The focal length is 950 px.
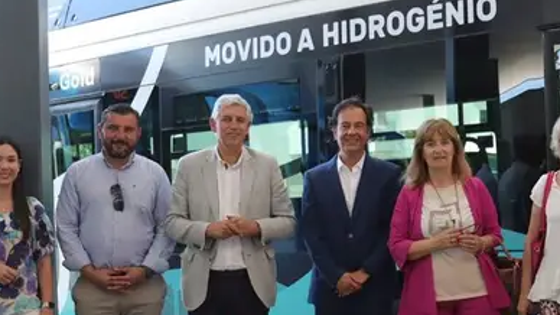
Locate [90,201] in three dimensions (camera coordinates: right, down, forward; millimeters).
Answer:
(-998, 234, 5045)

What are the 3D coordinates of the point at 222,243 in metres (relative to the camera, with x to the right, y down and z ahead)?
(-0.30, 0.45, 5.01)

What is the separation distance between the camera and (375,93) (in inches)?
231

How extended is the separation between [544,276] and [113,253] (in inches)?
88.0

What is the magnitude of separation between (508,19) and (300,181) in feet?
5.67

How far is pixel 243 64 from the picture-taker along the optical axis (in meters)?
6.57

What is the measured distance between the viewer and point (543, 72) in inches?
205

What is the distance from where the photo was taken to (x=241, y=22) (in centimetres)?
664

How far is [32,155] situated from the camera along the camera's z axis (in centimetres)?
516

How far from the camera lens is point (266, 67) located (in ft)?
21.1

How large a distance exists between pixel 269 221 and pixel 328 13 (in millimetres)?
1759

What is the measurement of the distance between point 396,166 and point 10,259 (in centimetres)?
210

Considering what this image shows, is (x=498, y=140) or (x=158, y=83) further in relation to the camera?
(x=158, y=83)

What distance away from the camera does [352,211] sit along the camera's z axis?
5.05 metres

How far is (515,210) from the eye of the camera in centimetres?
527

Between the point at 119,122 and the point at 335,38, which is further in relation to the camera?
the point at 335,38

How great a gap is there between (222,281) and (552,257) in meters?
1.70

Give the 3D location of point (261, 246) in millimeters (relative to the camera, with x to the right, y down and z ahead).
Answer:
(-95, 472, 5022)

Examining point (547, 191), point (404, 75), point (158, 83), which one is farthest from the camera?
point (158, 83)

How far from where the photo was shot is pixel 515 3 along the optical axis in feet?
17.5

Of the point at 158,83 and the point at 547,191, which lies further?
the point at 158,83

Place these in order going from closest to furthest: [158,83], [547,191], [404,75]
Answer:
[547,191]
[404,75]
[158,83]

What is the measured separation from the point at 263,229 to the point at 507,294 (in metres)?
1.34
